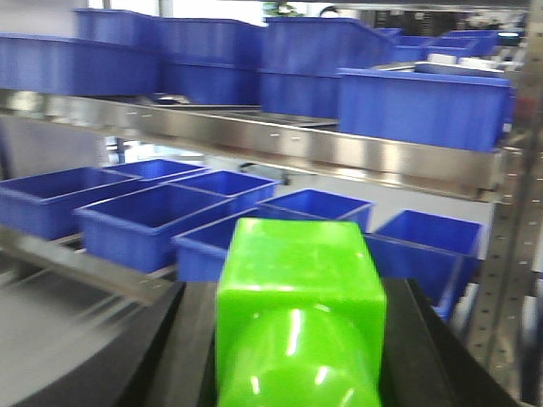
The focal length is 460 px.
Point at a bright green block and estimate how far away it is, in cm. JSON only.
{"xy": [299, 323], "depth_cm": 8.6}
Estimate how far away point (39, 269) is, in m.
2.150
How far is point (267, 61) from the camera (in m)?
1.611
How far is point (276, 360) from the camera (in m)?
0.080
